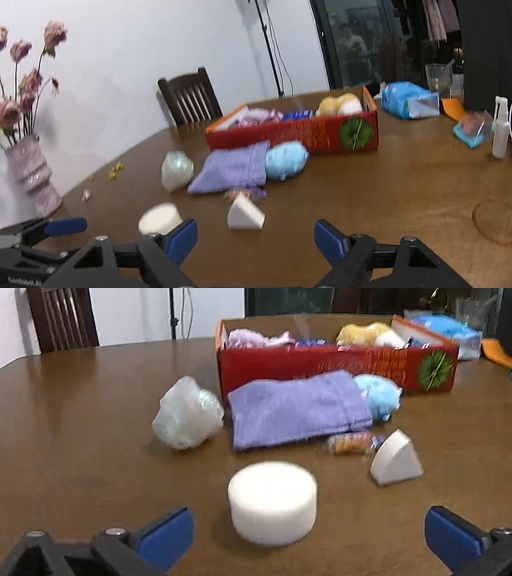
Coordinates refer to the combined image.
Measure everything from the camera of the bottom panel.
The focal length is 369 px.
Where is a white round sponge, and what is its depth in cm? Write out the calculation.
Position in the image: (271, 502)
Edge pixels: (229, 504), (317, 504)
Apparent size = 317 - 229 = 88 px
Physical size ≈ 5.7 cm
Distance from the camera = focal length * physical size / apparent size = 369 * 5.7 / 88 = 23.9 cm
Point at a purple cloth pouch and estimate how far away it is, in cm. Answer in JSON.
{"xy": [298, 416], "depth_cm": 35.1}
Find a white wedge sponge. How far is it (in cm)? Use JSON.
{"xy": [396, 460], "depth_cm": 29.3}
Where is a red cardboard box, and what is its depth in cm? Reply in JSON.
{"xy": [332, 358], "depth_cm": 43.4}
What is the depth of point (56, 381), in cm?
52.5
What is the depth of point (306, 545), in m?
0.233
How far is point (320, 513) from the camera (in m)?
0.262
